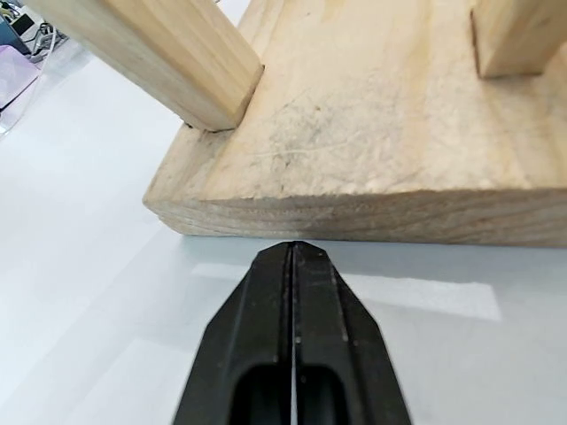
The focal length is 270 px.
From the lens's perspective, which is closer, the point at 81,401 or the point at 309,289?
the point at 309,289

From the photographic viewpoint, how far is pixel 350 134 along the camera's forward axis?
0.264 ft

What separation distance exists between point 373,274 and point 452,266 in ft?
0.07

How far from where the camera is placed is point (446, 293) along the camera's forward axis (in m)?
0.08

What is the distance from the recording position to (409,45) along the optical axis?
0.09m

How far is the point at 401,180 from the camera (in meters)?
0.07

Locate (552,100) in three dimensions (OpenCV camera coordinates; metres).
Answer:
(0.064, -0.032, 0.064)

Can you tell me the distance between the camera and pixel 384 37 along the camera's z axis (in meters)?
0.10

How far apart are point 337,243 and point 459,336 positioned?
0.04 metres

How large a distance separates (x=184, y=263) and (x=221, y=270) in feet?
0.07

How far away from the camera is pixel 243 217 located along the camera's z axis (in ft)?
0.33

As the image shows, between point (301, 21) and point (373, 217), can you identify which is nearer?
point (373, 217)

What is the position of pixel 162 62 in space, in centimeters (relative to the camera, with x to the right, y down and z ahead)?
(-4.1, -5.5, 8.8)

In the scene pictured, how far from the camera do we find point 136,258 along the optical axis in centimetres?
13.7

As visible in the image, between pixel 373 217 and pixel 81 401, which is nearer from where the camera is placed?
pixel 373 217

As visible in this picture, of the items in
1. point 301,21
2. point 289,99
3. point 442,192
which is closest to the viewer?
point 442,192

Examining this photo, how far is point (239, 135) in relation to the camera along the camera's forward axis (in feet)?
0.35

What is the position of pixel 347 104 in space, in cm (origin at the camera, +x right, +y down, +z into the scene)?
(1.9, -4.1, 8.7)

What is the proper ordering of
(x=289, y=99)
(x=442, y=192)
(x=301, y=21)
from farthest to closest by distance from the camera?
(x=301, y=21), (x=289, y=99), (x=442, y=192)

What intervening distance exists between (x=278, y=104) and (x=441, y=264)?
81 millimetres

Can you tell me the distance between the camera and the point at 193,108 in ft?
0.35

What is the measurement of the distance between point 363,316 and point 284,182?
44 millimetres

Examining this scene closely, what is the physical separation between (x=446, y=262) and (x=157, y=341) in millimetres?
109
